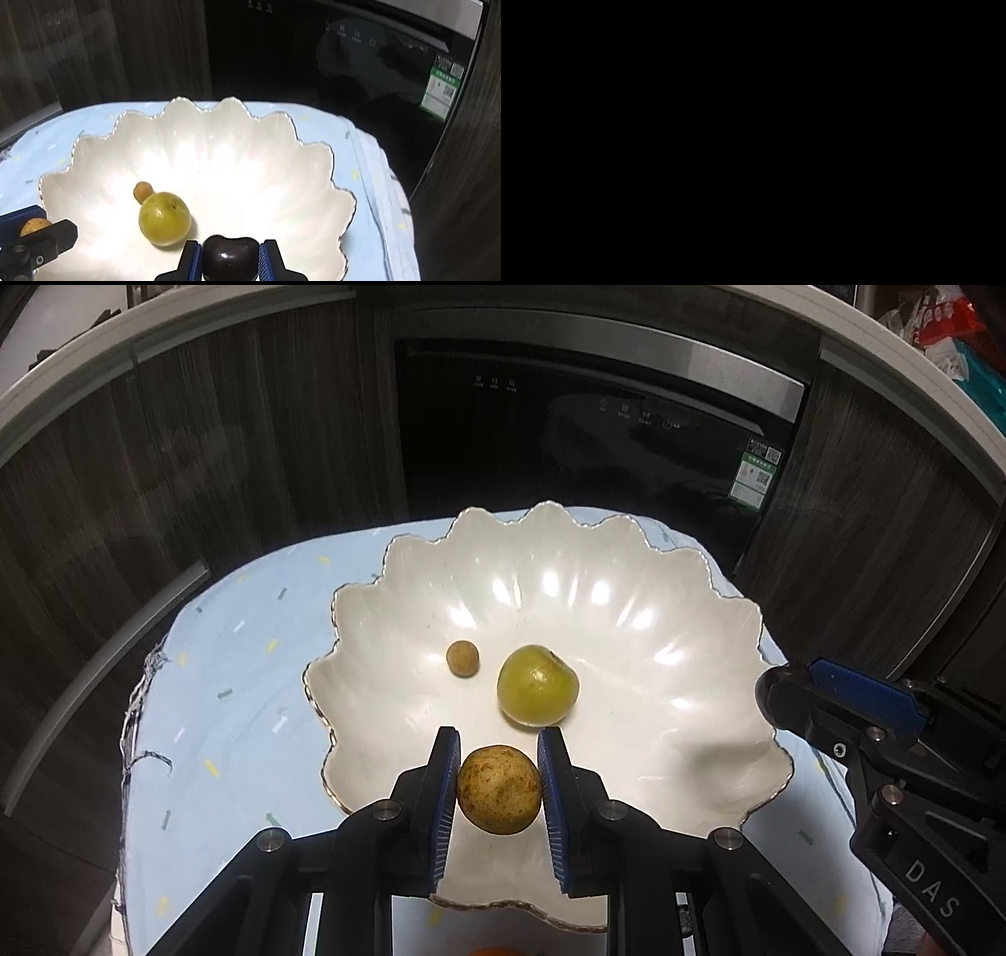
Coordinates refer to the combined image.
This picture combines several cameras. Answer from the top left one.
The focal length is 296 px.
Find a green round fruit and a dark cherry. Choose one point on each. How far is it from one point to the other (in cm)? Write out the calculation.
Green round fruit: at (164, 218), depth ≈ 24.3 cm
Dark cherry: at (229, 262), depth ≈ 11.8 cm
Difference across the image ≈ 5.5 cm
Depth difference = 24.3 − 11.8 = 12.5 cm
Total distance = √(difference across the image² + depth difference²) = √(5.5² + 12.5²) = 13.7 cm
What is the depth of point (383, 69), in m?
0.368
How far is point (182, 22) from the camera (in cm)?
67.8
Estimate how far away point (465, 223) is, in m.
0.342
